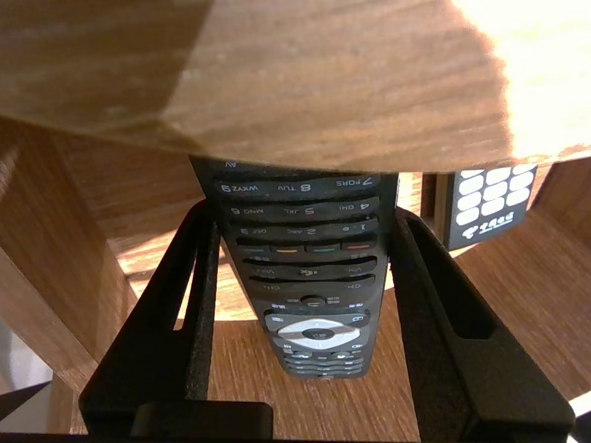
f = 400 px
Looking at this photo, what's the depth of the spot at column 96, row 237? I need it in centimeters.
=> 16.6
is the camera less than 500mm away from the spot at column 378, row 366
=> Yes.
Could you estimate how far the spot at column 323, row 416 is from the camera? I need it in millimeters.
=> 222
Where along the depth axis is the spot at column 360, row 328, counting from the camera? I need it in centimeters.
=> 16.0
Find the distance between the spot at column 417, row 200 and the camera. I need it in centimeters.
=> 21.5
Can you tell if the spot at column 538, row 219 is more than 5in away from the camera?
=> Yes.
